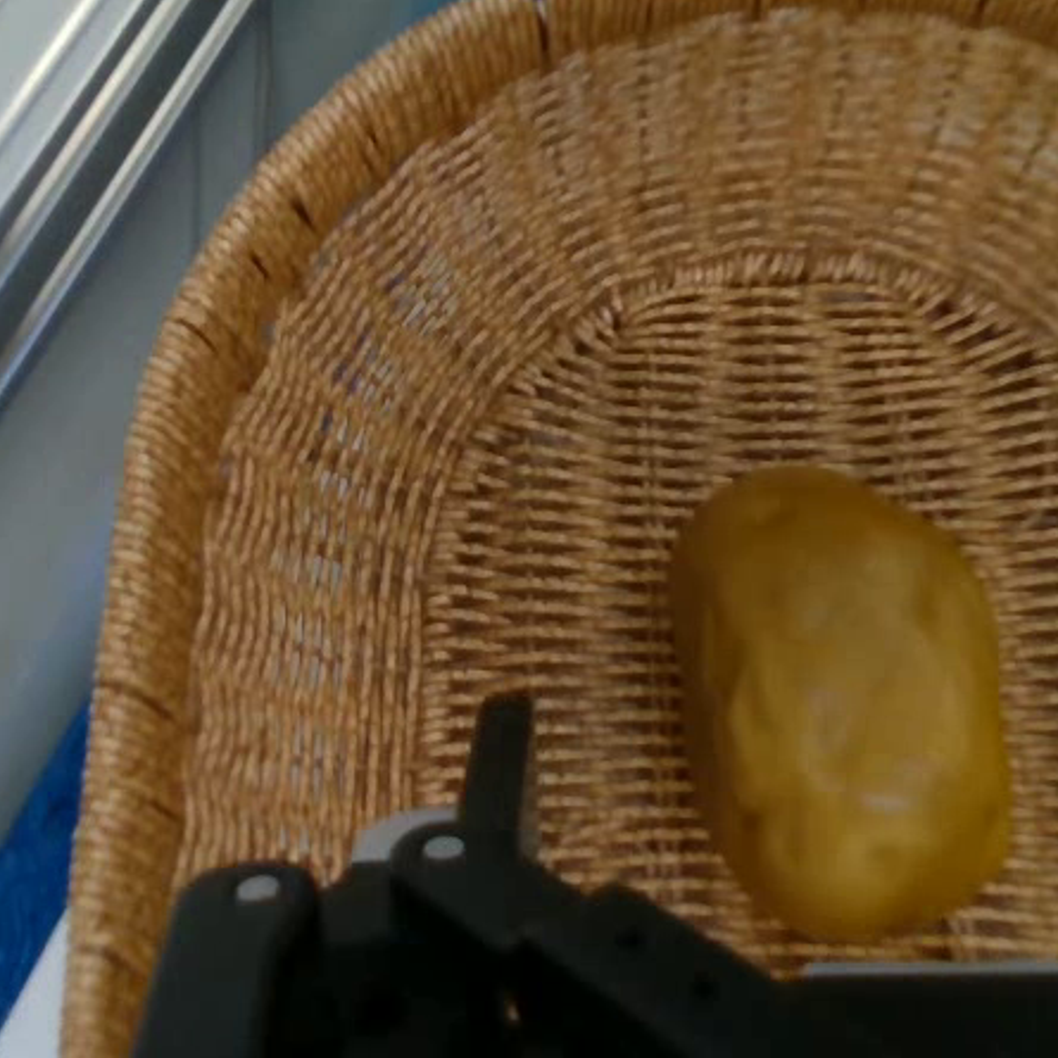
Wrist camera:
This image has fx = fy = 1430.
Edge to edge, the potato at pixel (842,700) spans 6.0 cm.
